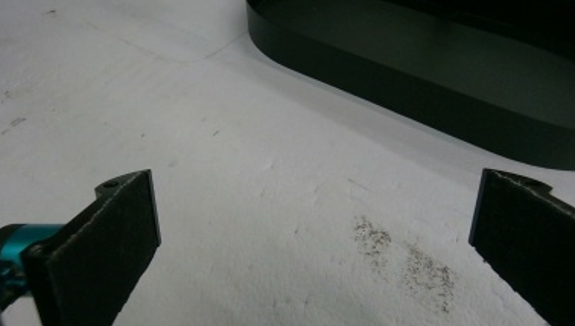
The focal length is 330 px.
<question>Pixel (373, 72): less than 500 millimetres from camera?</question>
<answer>yes</answer>
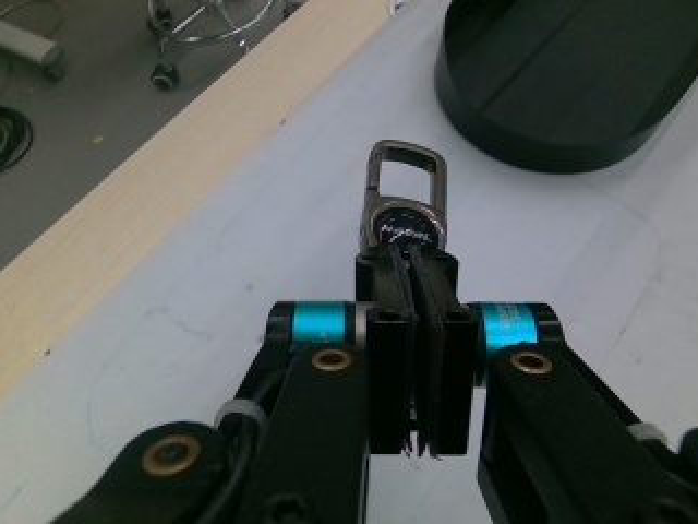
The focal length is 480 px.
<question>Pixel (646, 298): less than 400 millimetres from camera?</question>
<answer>yes</answer>
